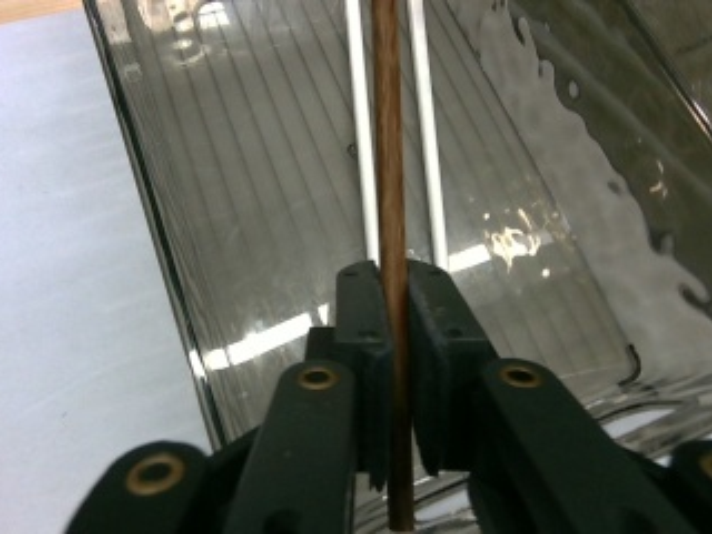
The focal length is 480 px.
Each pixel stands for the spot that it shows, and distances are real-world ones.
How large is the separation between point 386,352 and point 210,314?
0.385ft

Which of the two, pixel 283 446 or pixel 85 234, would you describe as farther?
pixel 85 234

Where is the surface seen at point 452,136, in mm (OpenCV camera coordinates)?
(43, -58, 214)

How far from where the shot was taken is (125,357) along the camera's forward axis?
17.4 cm

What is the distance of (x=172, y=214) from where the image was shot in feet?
0.620

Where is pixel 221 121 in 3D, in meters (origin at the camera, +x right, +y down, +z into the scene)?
(-0.057, -0.062, 0.205)

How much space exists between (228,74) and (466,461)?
193mm

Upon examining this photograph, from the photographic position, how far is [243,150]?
20.2 centimetres

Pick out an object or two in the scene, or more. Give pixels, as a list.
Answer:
- brown chopstick (388, 167)

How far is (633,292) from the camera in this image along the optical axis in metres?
0.190

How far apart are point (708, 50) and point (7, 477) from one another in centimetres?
27.5

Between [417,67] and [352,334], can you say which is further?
[417,67]

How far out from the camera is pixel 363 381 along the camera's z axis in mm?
77

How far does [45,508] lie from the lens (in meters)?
0.156

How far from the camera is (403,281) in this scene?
9.8 centimetres

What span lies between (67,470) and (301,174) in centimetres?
13.7

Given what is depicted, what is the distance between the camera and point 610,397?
7.34 inches
